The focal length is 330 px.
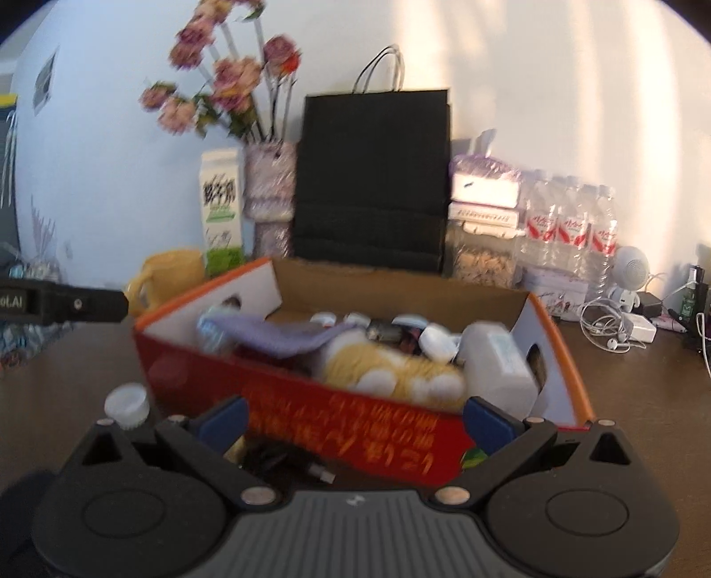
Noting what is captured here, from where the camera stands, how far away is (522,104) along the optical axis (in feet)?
1.467

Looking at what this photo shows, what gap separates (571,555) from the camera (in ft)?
0.111

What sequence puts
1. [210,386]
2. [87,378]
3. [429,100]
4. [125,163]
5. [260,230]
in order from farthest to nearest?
1. [125,163]
2. [260,230]
3. [429,100]
4. [87,378]
5. [210,386]

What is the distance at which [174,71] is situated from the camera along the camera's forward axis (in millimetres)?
617

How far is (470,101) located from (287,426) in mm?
596

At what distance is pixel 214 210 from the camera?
537mm

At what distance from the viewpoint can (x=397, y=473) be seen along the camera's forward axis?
19.0 cm

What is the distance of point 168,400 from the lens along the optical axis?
0.805ft

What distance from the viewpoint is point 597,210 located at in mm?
448

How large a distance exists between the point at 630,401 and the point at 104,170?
1476 mm

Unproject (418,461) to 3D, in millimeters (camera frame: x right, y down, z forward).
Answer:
(36, 83, 180)

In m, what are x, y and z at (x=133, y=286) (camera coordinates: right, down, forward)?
(-0.283, -0.043, 0.347)

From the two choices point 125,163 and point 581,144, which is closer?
point 581,144

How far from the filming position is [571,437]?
74mm

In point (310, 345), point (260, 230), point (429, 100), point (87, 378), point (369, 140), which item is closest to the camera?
point (310, 345)

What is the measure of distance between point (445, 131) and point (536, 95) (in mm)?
236

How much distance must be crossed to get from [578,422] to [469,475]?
0.134m

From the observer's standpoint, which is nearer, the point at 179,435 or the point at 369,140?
the point at 179,435

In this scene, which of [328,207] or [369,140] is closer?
[369,140]

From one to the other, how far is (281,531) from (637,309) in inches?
26.97

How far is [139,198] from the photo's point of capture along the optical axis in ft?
2.694

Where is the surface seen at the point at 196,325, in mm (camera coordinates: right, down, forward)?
(-156, 5, 295)

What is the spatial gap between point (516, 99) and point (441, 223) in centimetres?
29.9
